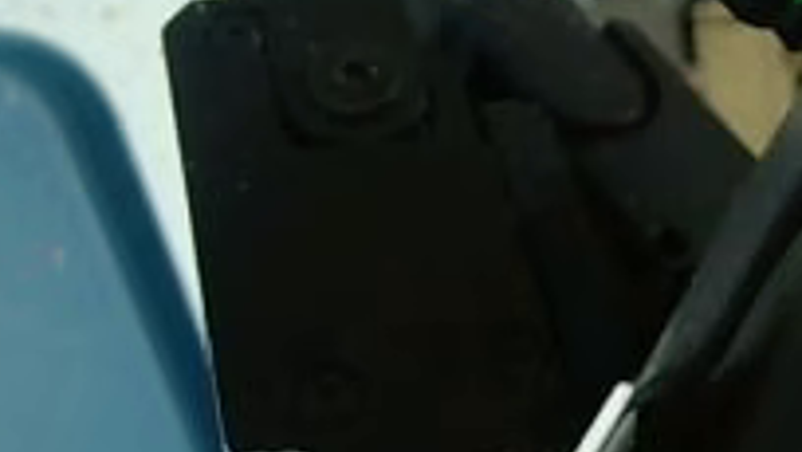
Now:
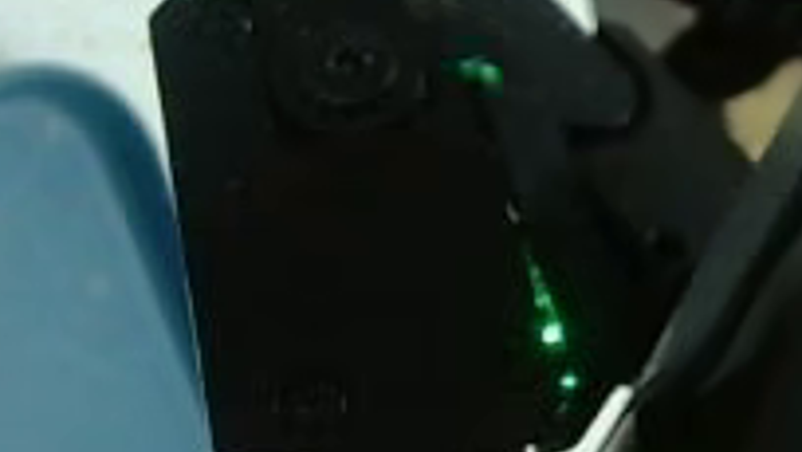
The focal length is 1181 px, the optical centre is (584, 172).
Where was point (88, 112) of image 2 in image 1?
[47, 79]
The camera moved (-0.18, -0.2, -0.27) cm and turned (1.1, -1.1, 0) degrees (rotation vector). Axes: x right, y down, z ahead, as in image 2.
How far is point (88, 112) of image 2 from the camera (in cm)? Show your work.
Match in image 1: (47, 79)
Lens distortion: small
Without the rotation = (47, 79) rotated by (-1.1, 1.1, 0) degrees = (75, 102)
Shift in x = 75 − 88 = -13 px
Pixels from centre = 75 − 584 = -509 px
Depth = (focal length × move right − pixels from centre × move ahead) / shift = (1181 × (-0.18) − (-509) × (-0.27)) / (-13) = (-212.58 − 137.43) / (-13) = -350.01 / (-13) = 26.9 cm
